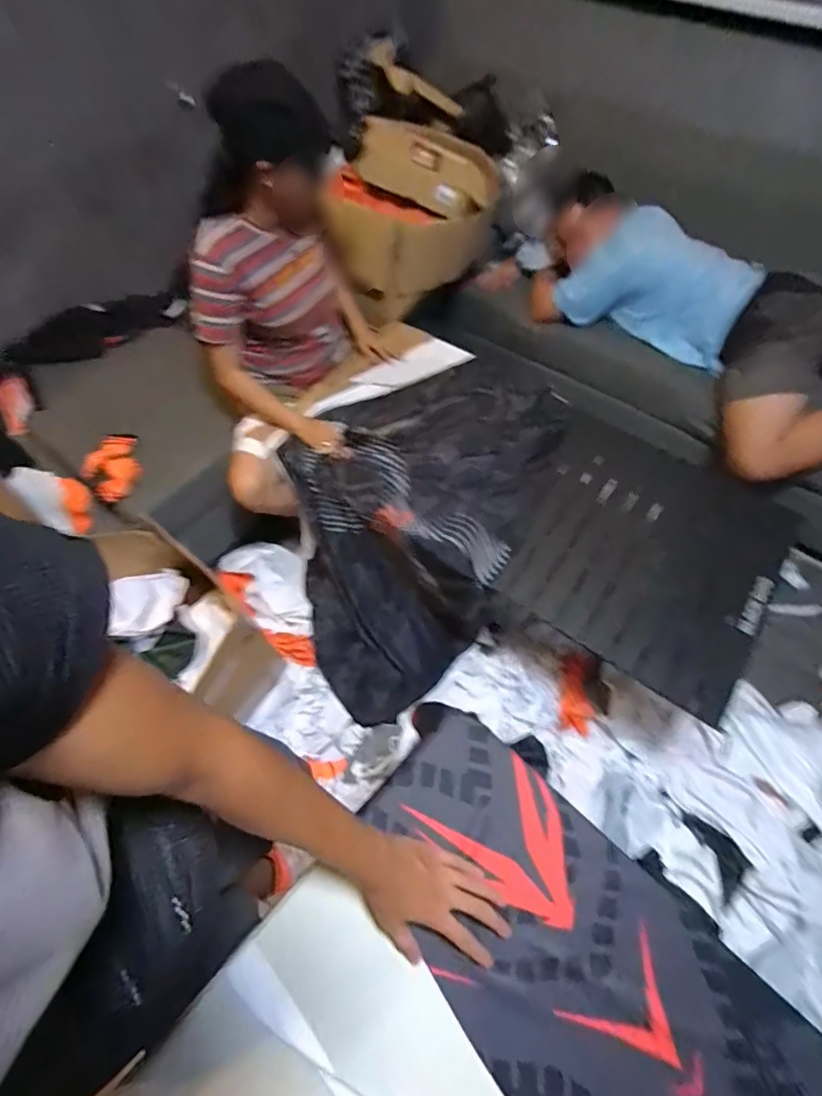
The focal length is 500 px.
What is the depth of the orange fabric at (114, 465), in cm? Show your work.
Edge pixels: (110, 435), (110, 505)
Actual size ≈ 18.0 cm
Size in pixels = 505 − 435 = 70 px
Depth = focal length × actual size / size in pixels = 500 × 18.0 / 70 = 128.6 cm
